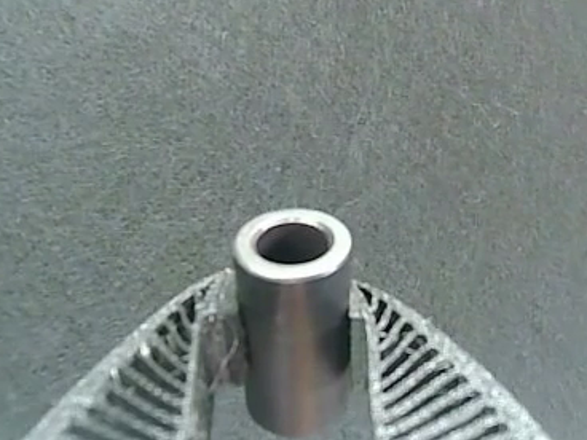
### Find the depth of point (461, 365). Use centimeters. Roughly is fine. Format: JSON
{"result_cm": 10}

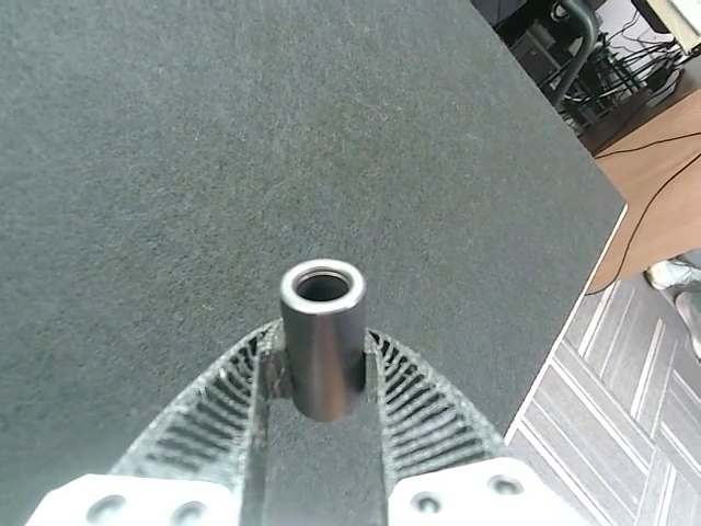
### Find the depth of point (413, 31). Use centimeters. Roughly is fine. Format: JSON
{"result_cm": 32}

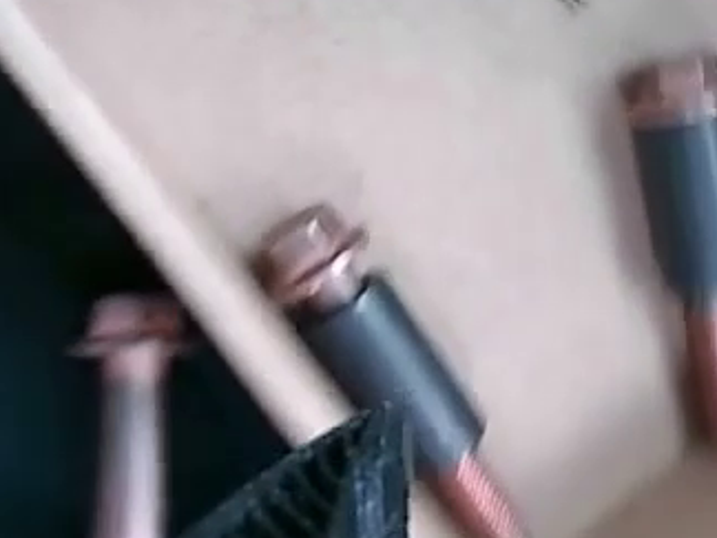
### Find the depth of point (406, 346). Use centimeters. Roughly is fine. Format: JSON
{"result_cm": 19}

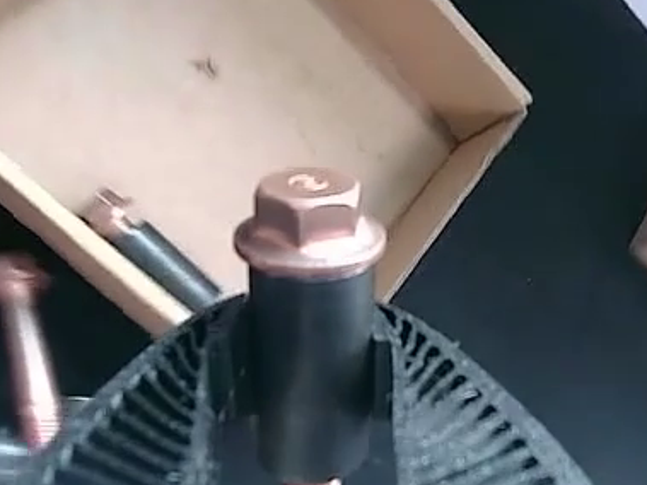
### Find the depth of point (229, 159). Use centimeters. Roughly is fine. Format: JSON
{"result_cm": 29}

